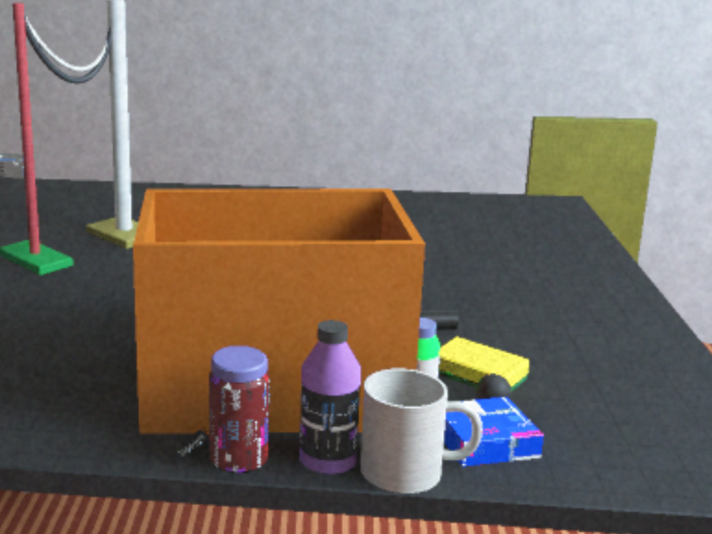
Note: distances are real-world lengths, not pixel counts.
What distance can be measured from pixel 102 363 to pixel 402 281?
418 millimetres

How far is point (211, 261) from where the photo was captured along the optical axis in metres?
0.97

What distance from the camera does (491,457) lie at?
101.9 cm

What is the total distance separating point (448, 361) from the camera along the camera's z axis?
3.892 feet

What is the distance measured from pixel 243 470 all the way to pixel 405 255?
0.28 m

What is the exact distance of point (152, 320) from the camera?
0.98m

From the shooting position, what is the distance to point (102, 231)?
1.59 m

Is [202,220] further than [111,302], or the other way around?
[111,302]

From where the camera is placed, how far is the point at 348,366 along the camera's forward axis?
3.127ft

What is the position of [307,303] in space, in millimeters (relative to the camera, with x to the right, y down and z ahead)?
(-51, 39, 998)

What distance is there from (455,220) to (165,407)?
2.906ft

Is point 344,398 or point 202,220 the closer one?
point 344,398

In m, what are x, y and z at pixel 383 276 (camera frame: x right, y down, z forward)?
(0.028, 0.010, 0.999)

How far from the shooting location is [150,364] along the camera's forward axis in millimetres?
999

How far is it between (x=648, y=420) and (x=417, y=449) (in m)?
0.33

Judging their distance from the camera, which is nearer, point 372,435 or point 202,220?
point 372,435

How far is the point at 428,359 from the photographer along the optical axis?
1.12m
